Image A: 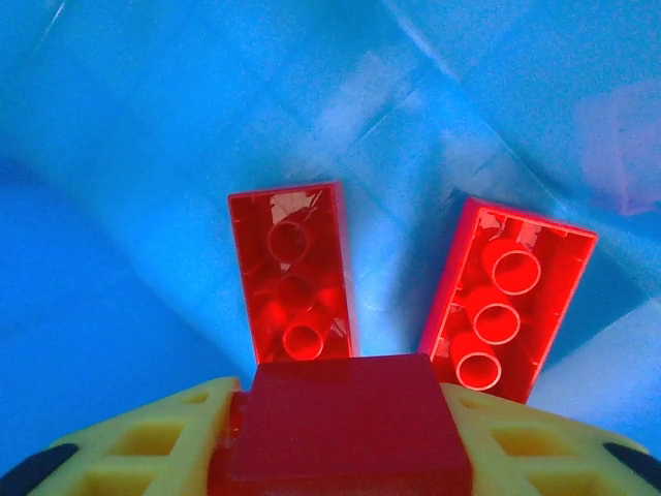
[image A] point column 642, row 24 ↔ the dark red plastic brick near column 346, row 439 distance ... 13.2 cm
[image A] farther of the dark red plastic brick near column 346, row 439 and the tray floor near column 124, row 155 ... The tray floor
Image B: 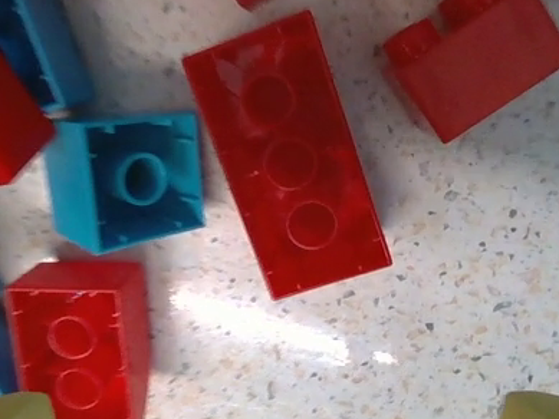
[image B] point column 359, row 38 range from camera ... 14.7 cm
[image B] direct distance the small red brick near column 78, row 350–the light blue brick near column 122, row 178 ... 5.1 cm
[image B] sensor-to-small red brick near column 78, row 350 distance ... 15.1 cm
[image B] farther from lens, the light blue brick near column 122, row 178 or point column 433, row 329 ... Point column 433, row 329
